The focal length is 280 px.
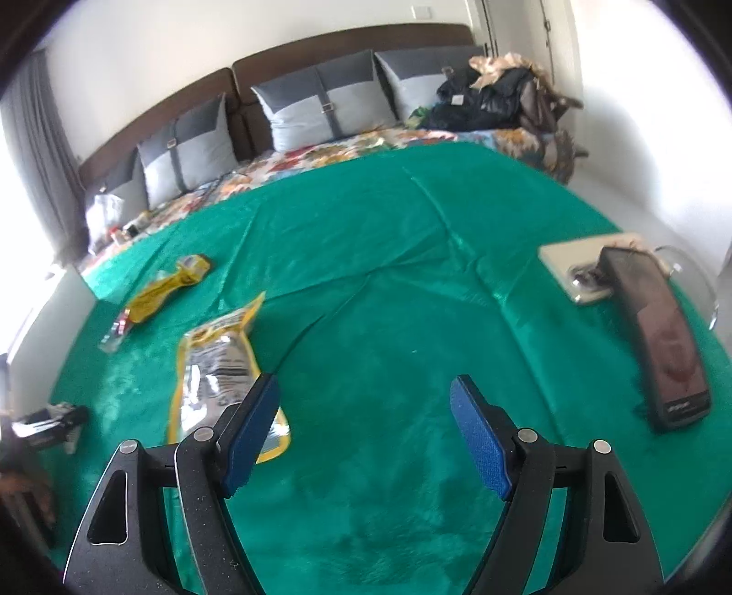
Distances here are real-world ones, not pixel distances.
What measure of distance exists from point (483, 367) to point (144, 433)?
26.7 cm

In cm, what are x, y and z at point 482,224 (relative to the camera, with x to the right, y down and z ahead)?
(12.6, -8.3, 26.9)

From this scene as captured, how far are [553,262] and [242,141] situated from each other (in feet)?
4.735

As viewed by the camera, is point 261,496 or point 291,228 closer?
point 261,496

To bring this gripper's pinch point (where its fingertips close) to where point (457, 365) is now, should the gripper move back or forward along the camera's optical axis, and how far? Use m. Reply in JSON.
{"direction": "forward", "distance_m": 0.038}

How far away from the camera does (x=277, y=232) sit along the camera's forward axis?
0.348 metres

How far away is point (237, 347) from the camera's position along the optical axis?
18.4 centimetres

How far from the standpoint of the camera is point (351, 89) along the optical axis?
3.216 ft

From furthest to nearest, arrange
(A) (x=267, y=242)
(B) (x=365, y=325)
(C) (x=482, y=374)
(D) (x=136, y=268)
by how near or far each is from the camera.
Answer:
1. (D) (x=136, y=268)
2. (A) (x=267, y=242)
3. (B) (x=365, y=325)
4. (C) (x=482, y=374)

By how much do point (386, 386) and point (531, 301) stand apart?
0.125 metres

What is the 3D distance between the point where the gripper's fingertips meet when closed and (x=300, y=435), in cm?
6.2

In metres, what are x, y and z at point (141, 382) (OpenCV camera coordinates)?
(-0.217, 0.077, 0.208)

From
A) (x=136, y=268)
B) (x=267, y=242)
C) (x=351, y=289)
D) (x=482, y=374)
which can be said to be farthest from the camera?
(x=136, y=268)

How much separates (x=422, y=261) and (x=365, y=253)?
2.26 inches

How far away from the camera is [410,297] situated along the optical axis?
21.7cm

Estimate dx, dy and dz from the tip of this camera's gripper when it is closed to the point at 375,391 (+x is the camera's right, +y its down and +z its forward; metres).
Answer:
(0.007, 0.017, 0.038)

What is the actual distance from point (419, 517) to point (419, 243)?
227mm

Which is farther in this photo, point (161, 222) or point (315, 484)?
point (161, 222)

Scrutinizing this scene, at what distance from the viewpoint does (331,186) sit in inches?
16.95

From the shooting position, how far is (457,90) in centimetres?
90.9

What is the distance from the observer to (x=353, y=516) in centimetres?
11.5

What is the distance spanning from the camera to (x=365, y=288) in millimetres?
235

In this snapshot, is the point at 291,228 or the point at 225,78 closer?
the point at 291,228

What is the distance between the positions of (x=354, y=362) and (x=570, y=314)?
164 mm

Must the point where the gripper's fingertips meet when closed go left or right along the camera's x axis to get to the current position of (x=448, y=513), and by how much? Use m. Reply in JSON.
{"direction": "right", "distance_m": 0.041}

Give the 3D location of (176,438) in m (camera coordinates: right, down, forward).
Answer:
(-0.137, 0.099, 0.159)

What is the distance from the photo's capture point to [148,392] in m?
0.198
